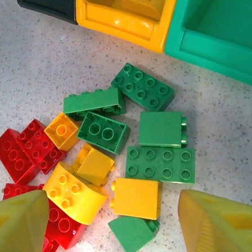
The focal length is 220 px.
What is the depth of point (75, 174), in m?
0.215
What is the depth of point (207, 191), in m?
0.203
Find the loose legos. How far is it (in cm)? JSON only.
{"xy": [159, 165], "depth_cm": 20.3}
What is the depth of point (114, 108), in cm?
24.2
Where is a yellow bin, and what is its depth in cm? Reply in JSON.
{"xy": [120, 27], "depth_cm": 24.3}
